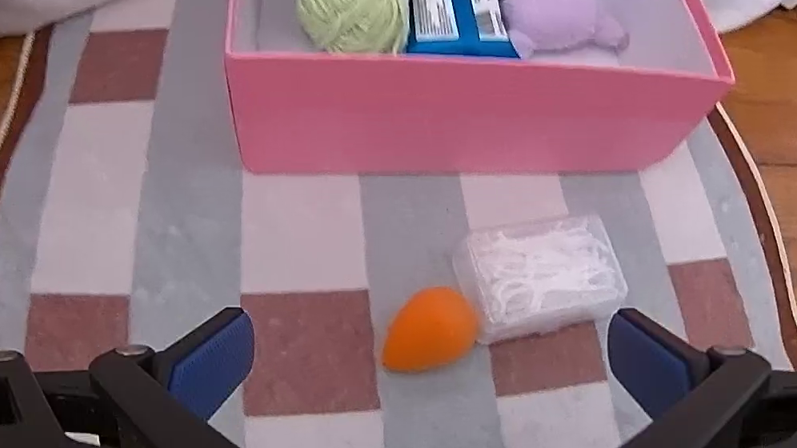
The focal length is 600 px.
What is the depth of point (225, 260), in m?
0.318
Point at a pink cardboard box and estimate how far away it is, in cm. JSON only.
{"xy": [460, 127], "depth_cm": 32.6}
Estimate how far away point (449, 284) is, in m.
0.336
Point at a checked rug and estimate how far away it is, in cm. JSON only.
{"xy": [308, 371], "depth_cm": 29.5}
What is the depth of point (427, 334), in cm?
28.7
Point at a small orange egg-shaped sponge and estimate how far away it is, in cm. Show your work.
Location: (430, 327)
Opposite edges: (384, 340), (477, 317)
Apparent size = sqrt((477 - 384)**2 + (340 - 317)**2) = 96 px
True size ~ 4.8 cm
Distance = focal length * true size / apparent size = 600 * 4.8 / 96 = 30.0 cm
